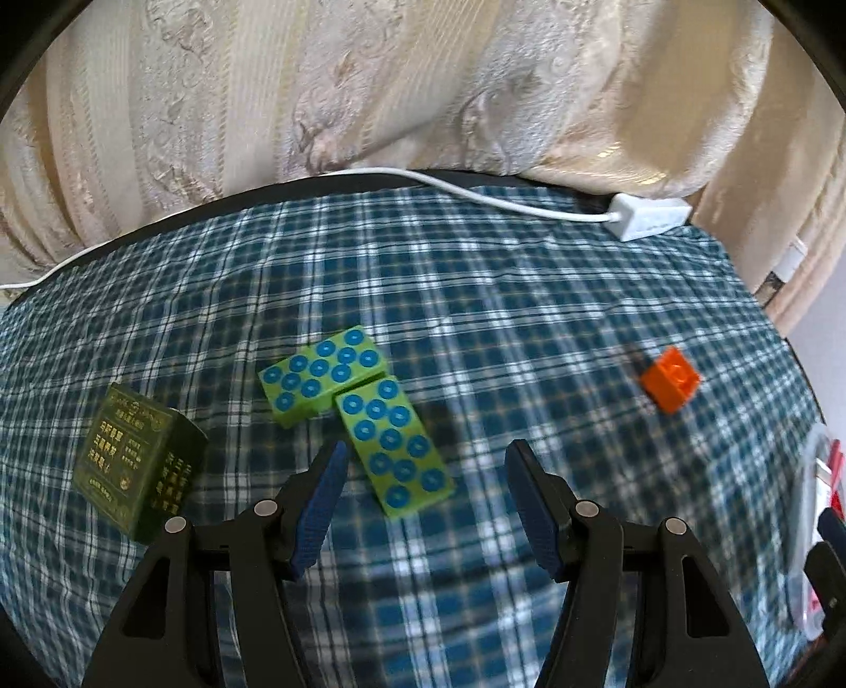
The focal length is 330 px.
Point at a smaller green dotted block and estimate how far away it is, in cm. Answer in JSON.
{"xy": [406, 471], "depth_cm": 12.6}
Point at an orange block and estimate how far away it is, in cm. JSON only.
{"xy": [671, 380], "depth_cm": 15.2}
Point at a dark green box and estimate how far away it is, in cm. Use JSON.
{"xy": [159, 464], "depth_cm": 10.0}
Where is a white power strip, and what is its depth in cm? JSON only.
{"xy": [641, 216], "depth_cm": 25.3}
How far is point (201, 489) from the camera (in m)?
0.121
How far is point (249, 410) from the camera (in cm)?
14.9
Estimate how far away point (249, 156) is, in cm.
24.5
